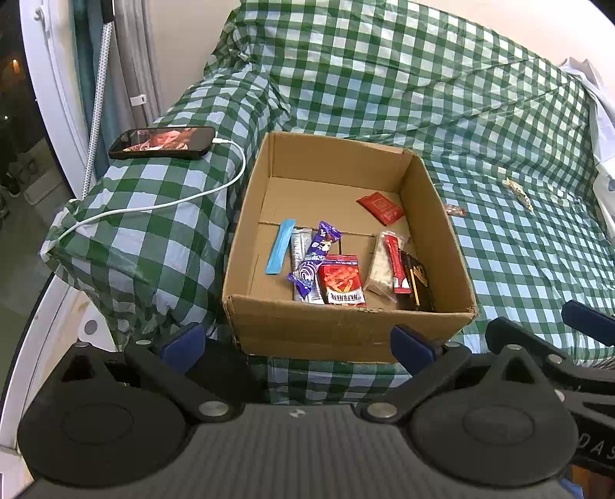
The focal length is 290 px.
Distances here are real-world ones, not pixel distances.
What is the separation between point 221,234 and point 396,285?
247 millimetres

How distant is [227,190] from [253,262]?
11.1 cm

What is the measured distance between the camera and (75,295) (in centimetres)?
82.9

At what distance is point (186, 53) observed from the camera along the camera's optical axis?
762 mm

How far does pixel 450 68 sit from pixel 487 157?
28.7 centimetres

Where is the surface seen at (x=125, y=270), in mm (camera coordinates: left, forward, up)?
(174, 247, -14)

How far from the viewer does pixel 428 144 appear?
27.21 inches

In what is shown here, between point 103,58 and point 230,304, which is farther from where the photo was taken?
point 103,58

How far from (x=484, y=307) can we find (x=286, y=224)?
369mm

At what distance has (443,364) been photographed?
78mm

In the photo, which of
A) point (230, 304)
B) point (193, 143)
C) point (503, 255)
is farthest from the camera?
point (503, 255)

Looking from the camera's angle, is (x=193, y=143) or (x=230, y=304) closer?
(x=230, y=304)

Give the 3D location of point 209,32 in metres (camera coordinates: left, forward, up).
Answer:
(0.302, 0.703, 0.754)

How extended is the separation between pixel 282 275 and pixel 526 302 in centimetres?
46.8

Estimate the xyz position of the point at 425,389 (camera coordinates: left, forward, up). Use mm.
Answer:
(-34, 65, -36)

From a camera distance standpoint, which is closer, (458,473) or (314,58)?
(458,473)

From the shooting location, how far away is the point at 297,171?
52.8cm

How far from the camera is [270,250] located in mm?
430

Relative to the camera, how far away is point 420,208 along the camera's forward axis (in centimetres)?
44.5

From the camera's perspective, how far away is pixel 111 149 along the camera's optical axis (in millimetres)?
336

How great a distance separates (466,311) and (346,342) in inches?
5.78

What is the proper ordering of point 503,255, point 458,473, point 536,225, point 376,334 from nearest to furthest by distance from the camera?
1. point 458,473
2. point 376,334
3. point 503,255
4. point 536,225

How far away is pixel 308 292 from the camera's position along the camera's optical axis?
374 millimetres
